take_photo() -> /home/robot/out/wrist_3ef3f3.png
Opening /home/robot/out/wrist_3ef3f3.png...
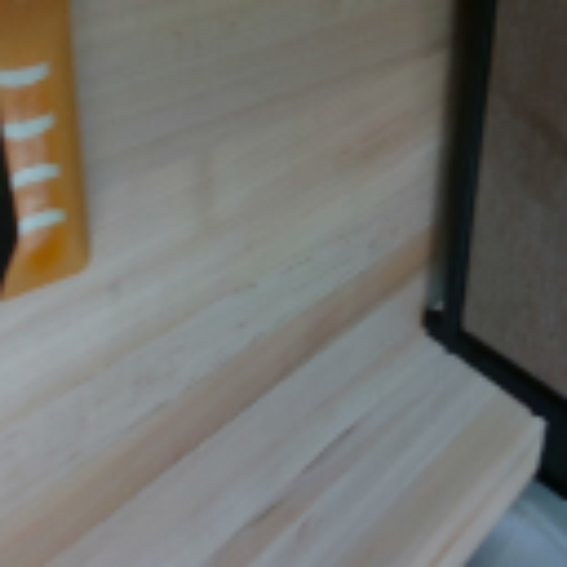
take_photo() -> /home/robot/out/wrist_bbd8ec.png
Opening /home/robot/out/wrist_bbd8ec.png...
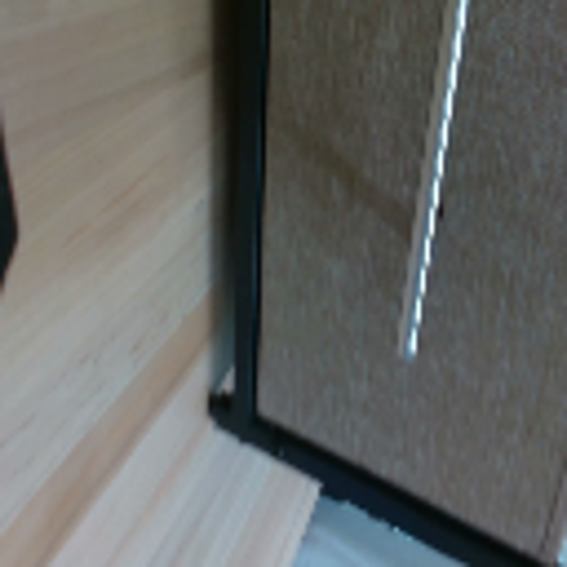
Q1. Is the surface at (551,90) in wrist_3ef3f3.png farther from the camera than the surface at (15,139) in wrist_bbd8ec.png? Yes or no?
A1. Yes

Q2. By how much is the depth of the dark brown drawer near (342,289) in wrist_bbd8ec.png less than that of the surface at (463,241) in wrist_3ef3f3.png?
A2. 13.0 cm

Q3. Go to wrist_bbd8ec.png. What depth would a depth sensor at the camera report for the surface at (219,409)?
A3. 38.2 cm

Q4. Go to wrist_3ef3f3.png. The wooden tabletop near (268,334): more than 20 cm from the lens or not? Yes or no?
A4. Yes

